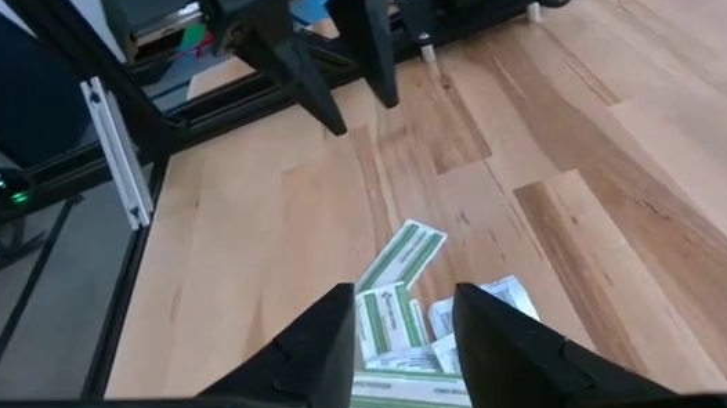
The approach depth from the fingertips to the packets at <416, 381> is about 98 mm.
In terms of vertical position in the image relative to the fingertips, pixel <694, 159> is further up.
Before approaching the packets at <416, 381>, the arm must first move 16 mm to the right and 107 mm down.
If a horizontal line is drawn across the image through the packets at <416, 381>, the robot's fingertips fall above it.
